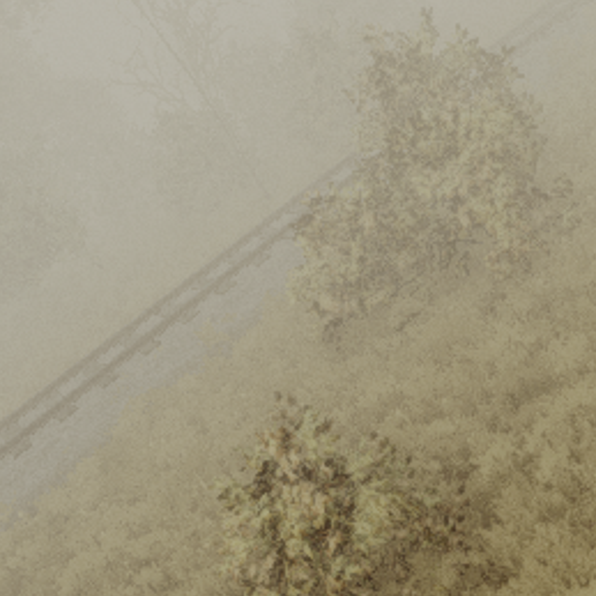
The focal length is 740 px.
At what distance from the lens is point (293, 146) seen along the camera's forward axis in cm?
2765

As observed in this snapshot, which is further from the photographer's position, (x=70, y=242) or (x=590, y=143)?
(x=70, y=242)

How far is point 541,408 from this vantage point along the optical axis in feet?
25.3

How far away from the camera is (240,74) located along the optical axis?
3046cm

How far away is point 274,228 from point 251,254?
5.05ft

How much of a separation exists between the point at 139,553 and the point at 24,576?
337cm

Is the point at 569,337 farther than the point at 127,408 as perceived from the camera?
No

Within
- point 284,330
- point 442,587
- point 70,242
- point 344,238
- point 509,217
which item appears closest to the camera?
point 442,587

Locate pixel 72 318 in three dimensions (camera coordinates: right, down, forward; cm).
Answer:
(-654, 87, 2414)

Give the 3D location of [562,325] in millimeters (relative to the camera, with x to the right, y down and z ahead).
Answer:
(3441, 360, 9144)

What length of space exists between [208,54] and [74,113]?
15285 mm

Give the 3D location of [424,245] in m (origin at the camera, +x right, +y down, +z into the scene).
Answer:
(2.01, -0.76, 11.46)

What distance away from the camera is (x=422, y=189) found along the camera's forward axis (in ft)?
35.3

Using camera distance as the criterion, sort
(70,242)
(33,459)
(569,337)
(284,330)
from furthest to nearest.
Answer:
(70,242), (33,459), (284,330), (569,337)

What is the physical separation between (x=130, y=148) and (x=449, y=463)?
27974 millimetres

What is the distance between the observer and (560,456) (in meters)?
6.85

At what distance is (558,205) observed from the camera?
38.2ft

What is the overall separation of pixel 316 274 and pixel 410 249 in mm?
1504

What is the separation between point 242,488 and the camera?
23.1ft

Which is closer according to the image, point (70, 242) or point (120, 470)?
point (120, 470)

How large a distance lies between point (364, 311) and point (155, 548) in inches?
175

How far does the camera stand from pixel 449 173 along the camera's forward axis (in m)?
10.5
